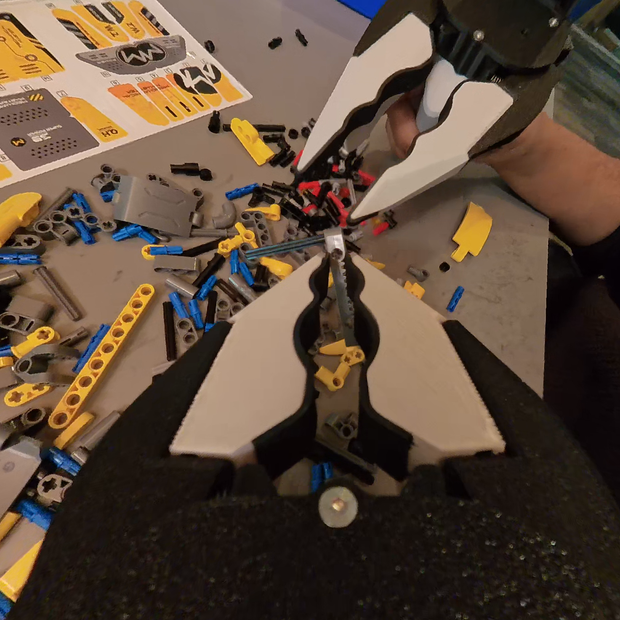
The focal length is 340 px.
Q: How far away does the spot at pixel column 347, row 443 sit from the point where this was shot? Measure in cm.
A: approx. 18.4cm
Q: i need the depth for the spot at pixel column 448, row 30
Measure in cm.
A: approx. 16.1cm
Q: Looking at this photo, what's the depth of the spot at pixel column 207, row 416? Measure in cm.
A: approx. 7.3cm
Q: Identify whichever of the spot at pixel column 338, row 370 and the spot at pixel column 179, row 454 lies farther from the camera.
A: the spot at pixel column 338, row 370
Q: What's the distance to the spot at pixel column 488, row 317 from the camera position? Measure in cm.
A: approx. 25.1cm
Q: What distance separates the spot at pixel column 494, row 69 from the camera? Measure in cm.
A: approx. 15.8cm
